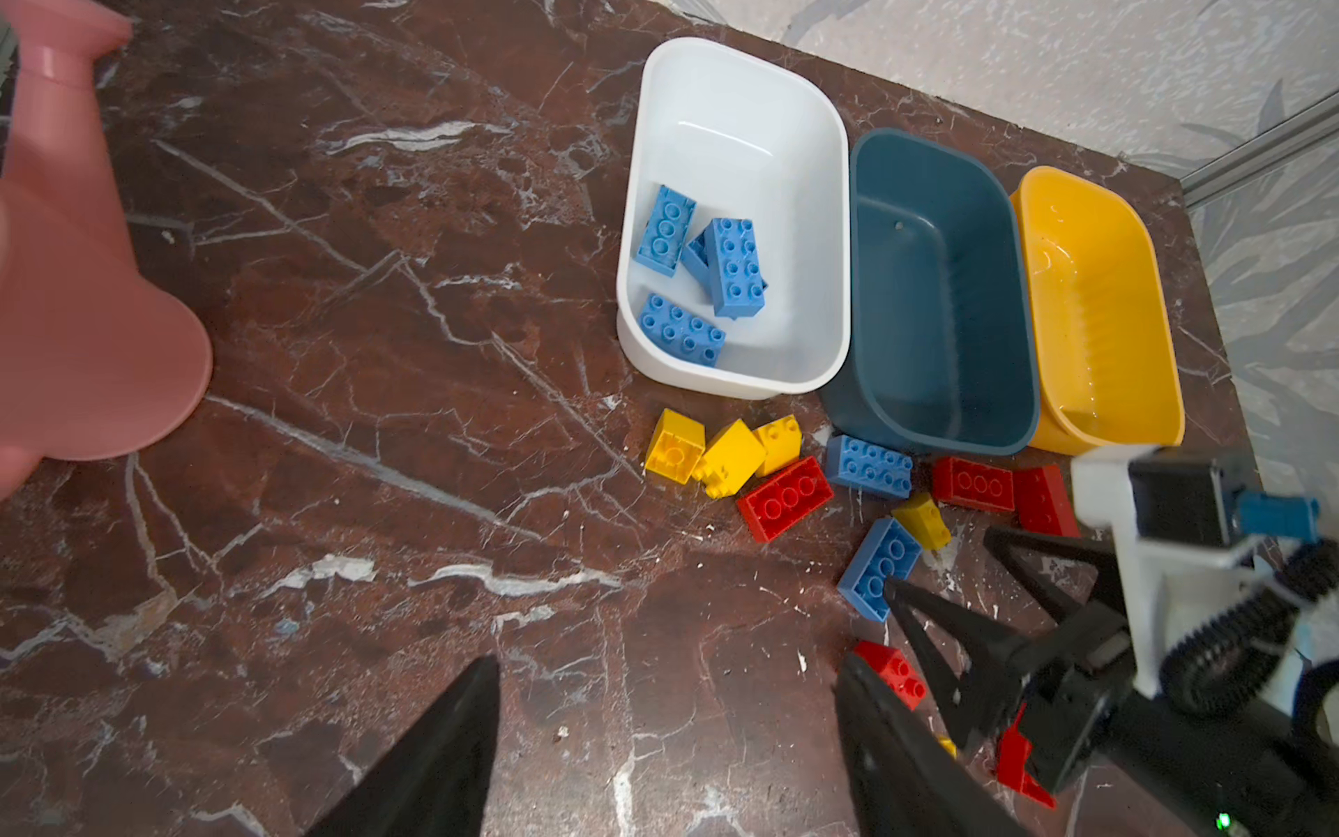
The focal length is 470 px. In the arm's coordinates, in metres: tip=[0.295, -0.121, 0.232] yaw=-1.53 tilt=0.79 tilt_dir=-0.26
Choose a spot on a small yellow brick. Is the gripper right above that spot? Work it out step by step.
Small yellow brick: pixel (778, 434)
Going straight down, the gripper lands at: (566, 598)
Gap right in the picture ~ 0.137 m
Gap up in the picture ~ 0.100 m
Picture right, in the arm's axes = (cos(yaw), sin(yaw)) = (cos(-1.53), sin(-1.53)) = (0.041, -0.999)
Picture up, in the arm's axes = (-sin(yaw), cos(yaw)) = (0.999, 0.041)
Move = gap right * picture right + gap up * picture up = 0.137 * (0.041, -0.999) + 0.100 * (0.999, 0.041) = (0.106, -0.133) m
New position = tip + move = (0.295, -0.121) + (0.106, -0.133) = (0.401, -0.254) m
Length of the move = sqrt(0.106**2 + (-0.133)**2) = 0.170 m
Lined up (within 0.02 m)? 0.170 >= 0.02, so no
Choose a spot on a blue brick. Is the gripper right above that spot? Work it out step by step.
Blue brick: pixel (862, 466)
Going straight down, the gripper lands at: (566, 598)
Gap right in the picture ~ 0.216 m
Gap up in the picture ~ 0.085 m
Picture right, in the arm's axes = (cos(yaw), sin(yaw)) = (cos(-1.53), sin(-1.53)) = (0.041, -0.999)
Picture up, in the arm's axes = (-sin(yaw), cos(yaw)) = (0.999, 0.041)
Move = gap right * picture right + gap up * picture up = 0.216 * (0.041, -0.999) + 0.085 * (0.999, 0.041) = (0.094, -0.212) m
New position = tip + move = (0.295, -0.121) + (0.094, -0.212) = (0.389, -0.333) m
Length of the move = sqrt(0.094**2 + (-0.212)**2) = 0.232 m
Lined up (within 0.02 m)? 0.232 >= 0.02, so no
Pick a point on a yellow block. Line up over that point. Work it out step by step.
Yellow block: pixel (681, 434)
Going straight down, the gripper lands at: (566, 598)
Gap right in the picture ~ 0.067 m
Gap up in the picture ~ 0.097 m
Picture right, in the arm's axes = (cos(yaw), sin(yaw)) = (cos(-1.53), sin(-1.53)) = (0.041, -0.999)
Picture up, in the arm's axes = (-sin(yaw), cos(yaw)) = (0.999, 0.041)
Move = gap right * picture right + gap up * picture up = 0.067 * (0.041, -0.999) + 0.097 * (0.999, 0.041) = (0.100, -0.063) m
New position = tip + move = (0.295, -0.121) + (0.100, -0.063) = (0.395, -0.184) m
Length of the move = sqrt(0.100**2 + (-0.063)**2) = 0.118 m
Lined up before the move (within 0.02 m)? 0.118 >= 0.02, so no
